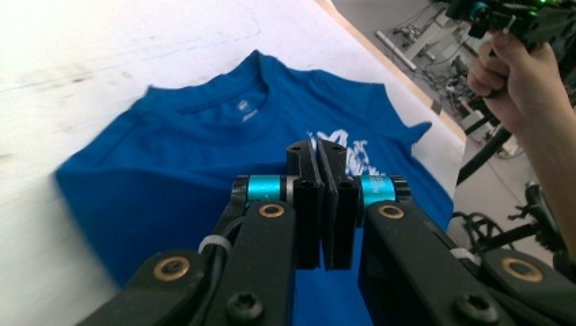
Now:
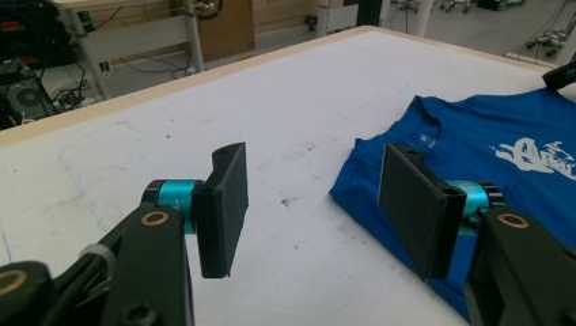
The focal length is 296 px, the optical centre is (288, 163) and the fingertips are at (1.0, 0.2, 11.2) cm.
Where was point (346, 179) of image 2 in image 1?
[110, 143]
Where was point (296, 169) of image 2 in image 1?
[36, 106]
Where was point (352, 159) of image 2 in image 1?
[131, 114]
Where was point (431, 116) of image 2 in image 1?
[263, 79]
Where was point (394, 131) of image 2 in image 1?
[214, 86]
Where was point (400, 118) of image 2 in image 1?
[228, 72]
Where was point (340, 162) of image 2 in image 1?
[114, 112]
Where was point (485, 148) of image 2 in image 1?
[302, 133]
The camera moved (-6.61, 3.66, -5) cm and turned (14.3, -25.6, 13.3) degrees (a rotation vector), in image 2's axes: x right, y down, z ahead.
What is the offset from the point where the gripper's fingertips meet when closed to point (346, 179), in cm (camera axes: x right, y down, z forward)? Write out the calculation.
In image 1: (110, 143)
Lens distortion: small
Without the rotation = (110, 143) rotated by (-14.3, 25.6, -13.3) degrees = (265, 238)
Shift in x = 265 − 346 = -81 px
Pixels from centre = 265 − 288 = -23 px
Depth = (focal length × move right − pixels from centre × move ahead) / shift = (296 × (-6.61) − (-23) × (-5)) / (-81) = (-1956.56 − 115) / (-81) = -2071.56 / (-81) = 25.6 cm
Right of the camera = (x − centre x) × depth / focal length = (346 − 288) × 25.6 / 296 = 5.0 cm
Down from the camera = (y − centre y) × depth / focal length = (179 − 163) × 25.6 / 296 = 1.4 cm
Offset = (right, down, depth) − fingertips = (5.0, 1.4, 25.6) − (1.0, 0.2, 11.2) = (4.0, 1.2, 14.4) cm
Would the fingertips close on that exact spot? no
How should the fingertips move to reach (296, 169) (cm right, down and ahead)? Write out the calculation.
In image 1: (36, 106)
Lens distortion: small
Without the rotation = (36, 106) rotated by (-14.3, 25.6, -13.3) degrees = (212, 219)
Shift in x = 212 − 296 = -84 px
Pixels from centre = 212 − 288 = -76 px
Depth = (focal length × move right − pixels from centre × move ahead) / shift = (296 × (-6.61) − (-76) × (-5)) / (-84) = (-1956.56 − 380) / (-84) = -2336.56 / (-84) = 27.8 cm
Right of the camera = (x − centre x) × depth / focal length = (296 − 288) × 27.8 / 296 = 0.8 cm
Down from the camera = (y − centre y) × depth / focal length = (169 − 163) × 27.8 / 296 = 0.6 cm
Offset = (right, down, depth) − fingertips = (0.8, 0.6, 27.8) − (1.0, 0.2, 11.2) = (-0.2, 0.4, 16.6) cm
Would the fingertips close on that exact spot? no
